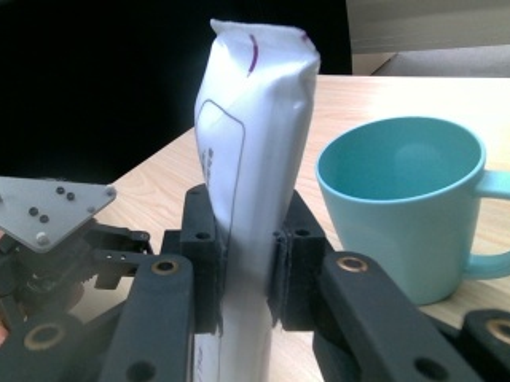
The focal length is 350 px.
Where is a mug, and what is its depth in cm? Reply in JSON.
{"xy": [411, 207], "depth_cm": 17.1}
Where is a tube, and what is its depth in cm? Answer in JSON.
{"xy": [257, 120], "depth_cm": 7.1}
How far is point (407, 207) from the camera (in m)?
0.17
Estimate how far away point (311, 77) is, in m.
0.07
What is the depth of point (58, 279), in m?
0.22
